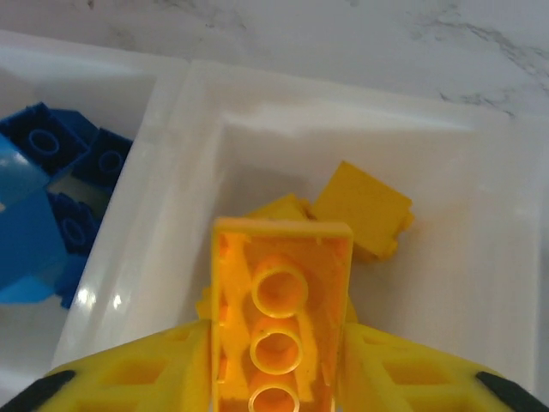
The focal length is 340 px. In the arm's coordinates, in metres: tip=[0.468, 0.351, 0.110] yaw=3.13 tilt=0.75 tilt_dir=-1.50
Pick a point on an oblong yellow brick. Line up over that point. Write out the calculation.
Oblong yellow brick: pixel (282, 318)
Spot straight below the gripper: (276, 339)
Error right in the picture ~ 0.003 m
Error up in the picture ~ 0.005 m
Picture right, in the arm's axes = (cos(yaw), sin(yaw)) = (cos(3.13), sin(3.13)) = (-1.000, 0.012)
Picture up, in the arm's axes = (-sin(yaw), cos(yaw)) = (-0.012, -1.000)
Move = error right * picture right + error up * picture up = 0.003 * (-1.000, 0.012) + 0.005 * (-0.012, -1.000) = (-0.003, -0.005) m
Goal = tip + move = (0.468, 0.351) + (-0.003, -0.005) = (0.465, 0.346) m
Length of the move = sqrt((-0.003)**2 + (-0.005)**2) = 0.006 m
Already lined up (within 0.02 m)? 0.006 < 0.02, so yes
